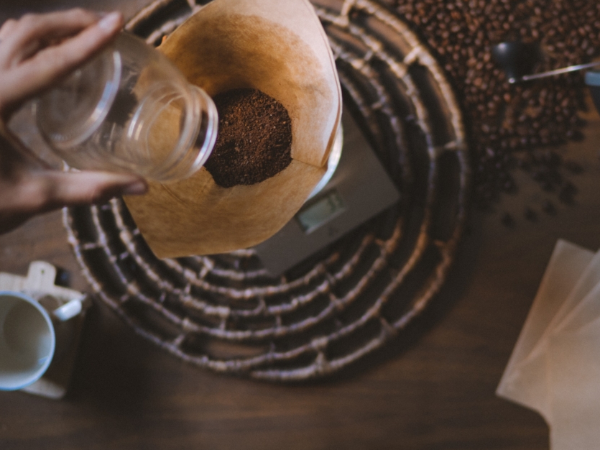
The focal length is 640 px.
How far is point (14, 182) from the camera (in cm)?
36.1
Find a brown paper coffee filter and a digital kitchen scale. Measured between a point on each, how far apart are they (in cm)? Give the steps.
Brown paper coffee filter: at (271, 67), depth ≈ 44.3 cm
Digital kitchen scale: at (333, 203), depth ≈ 52.0 cm
Gap in the image plane ≈ 10.4 cm
Depth gap = 52.0 − 44.3 = 7.7 cm
Straight-line distance = √(gap in the image plane² + depth gap²) = √(10.4² + 7.7²) = 12.9 cm
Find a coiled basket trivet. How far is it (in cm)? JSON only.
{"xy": [332, 277], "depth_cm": 54.5}
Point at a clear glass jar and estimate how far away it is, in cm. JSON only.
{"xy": [129, 115], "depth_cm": 41.2}
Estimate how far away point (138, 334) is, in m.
0.556
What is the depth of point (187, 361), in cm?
55.0
